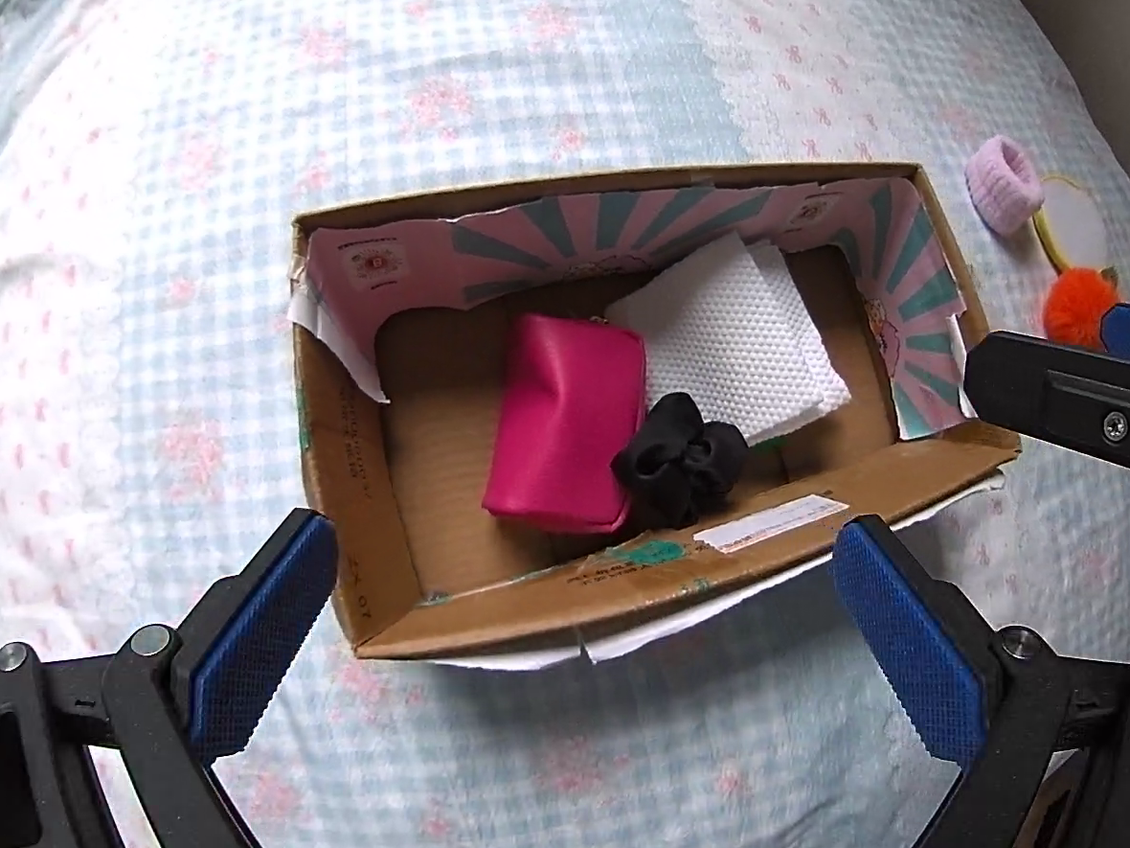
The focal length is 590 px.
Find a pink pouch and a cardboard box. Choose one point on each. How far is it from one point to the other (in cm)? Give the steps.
Pink pouch: pixel (575, 378), depth ≈ 26.4 cm
Cardboard box: pixel (436, 577), depth ≈ 27.2 cm
Offset across the image ≈ 12.2 cm
Depth offset = 27.2 - 26.4 = 0.8 cm
Straight-line distance = √(offset across the image² + depth offset²) = √(12.2² + 0.8²) = 12.2 cm
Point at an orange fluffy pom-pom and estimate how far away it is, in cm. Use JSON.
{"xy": [1079, 296], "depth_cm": 34.3}
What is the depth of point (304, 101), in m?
0.34
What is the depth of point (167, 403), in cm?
27.6
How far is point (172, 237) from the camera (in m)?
0.30
